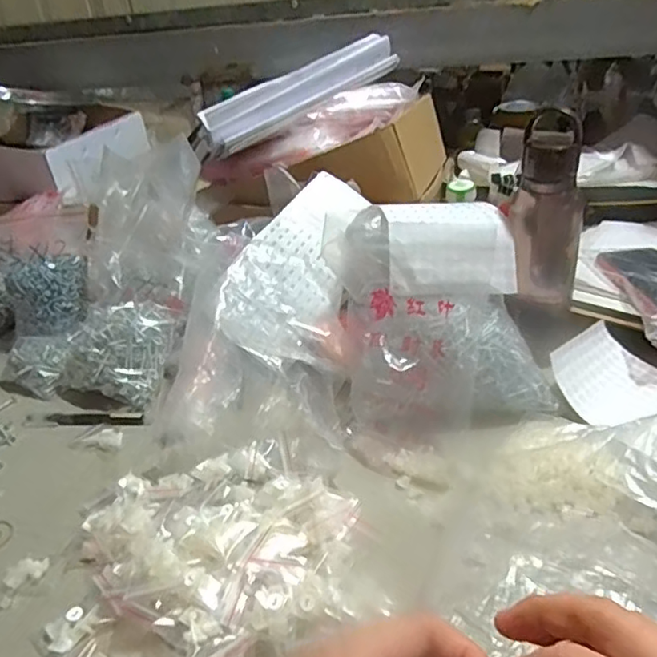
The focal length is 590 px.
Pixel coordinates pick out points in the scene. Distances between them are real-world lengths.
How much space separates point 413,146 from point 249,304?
1.107 ft

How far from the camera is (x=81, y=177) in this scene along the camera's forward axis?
2.774 ft

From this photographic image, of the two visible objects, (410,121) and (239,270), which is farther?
(410,121)

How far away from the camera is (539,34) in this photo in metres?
0.820

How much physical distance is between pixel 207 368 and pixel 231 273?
106 millimetres

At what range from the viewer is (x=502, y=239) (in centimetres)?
55.4

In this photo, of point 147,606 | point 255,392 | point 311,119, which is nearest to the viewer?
point 147,606

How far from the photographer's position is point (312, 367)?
0.533 meters

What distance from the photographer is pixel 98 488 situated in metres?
0.511

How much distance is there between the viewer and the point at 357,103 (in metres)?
0.762

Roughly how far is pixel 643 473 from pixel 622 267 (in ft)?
1.170

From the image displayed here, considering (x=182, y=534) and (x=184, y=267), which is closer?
(x=182, y=534)

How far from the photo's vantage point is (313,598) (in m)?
0.382

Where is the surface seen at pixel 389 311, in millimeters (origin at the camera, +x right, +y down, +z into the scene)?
(55, -15, 526)

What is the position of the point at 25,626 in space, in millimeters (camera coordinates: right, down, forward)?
(-209, 205, 404)

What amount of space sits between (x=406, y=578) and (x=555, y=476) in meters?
0.147

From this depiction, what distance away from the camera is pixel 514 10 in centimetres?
80.8

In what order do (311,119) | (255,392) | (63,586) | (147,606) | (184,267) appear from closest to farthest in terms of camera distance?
1. (147,606)
2. (63,586)
3. (255,392)
4. (184,267)
5. (311,119)

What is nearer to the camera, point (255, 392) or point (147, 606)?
point (147, 606)

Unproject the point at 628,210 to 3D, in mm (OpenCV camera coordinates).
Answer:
(409, -161, 798)

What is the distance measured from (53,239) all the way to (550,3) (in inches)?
28.41

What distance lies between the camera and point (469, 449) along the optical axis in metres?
0.493

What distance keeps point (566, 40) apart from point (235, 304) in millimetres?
629
